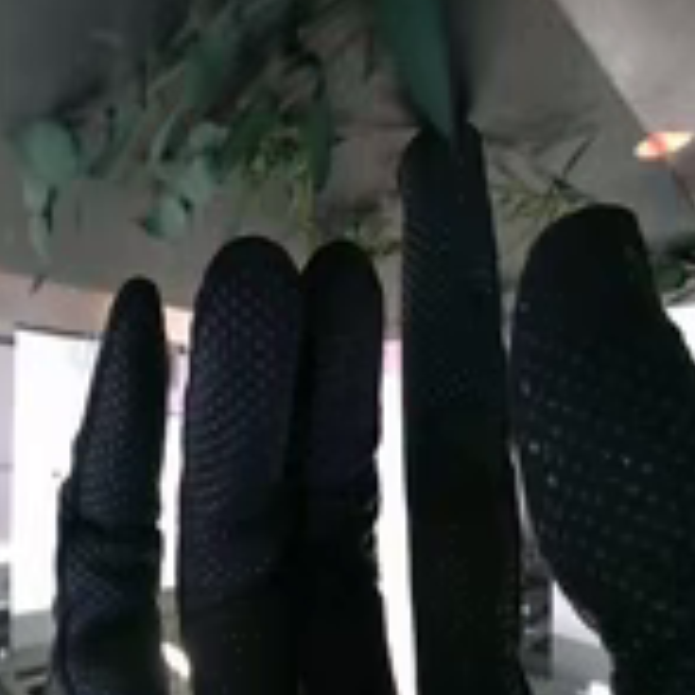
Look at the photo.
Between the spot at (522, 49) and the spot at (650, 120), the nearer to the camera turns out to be the spot at (522, 49).
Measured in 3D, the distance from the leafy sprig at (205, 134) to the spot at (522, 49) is 8.3 centimetres.
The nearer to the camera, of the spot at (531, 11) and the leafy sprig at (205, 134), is the spot at (531, 11).
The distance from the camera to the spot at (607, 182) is 18.1 centimetres.
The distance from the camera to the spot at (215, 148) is 15.2 centimetres.
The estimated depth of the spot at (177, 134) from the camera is 15.1 centimetres.
